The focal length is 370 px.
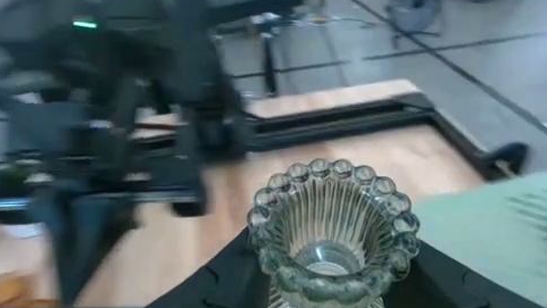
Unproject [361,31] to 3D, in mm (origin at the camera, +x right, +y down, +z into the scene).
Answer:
(793, -1103, 3372)

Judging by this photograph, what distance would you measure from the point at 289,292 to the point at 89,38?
27.7 cm

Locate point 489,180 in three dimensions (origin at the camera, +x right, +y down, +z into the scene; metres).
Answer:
(0.294, 0.035, 0.489)

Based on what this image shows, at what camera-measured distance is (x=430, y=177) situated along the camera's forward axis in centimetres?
50.8

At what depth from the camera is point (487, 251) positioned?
24.0 centimetres

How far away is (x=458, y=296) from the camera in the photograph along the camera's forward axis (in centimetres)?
6.0

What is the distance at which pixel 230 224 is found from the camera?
0.469 meters

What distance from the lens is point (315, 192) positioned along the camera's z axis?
0.096m

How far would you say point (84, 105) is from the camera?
265 millimetres

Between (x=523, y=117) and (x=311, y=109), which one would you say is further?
(x=523, y=117)

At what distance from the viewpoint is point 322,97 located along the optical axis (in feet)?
2.335

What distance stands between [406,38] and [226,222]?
3.127 m

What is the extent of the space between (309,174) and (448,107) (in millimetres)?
2406

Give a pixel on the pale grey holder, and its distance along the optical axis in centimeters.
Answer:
(331, 252), 9.8 centimeters

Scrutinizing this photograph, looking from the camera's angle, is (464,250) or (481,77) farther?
(481,77)

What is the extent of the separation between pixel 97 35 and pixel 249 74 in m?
2.524

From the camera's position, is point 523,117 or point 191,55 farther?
point 523,117

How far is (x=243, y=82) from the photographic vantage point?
2677 mm
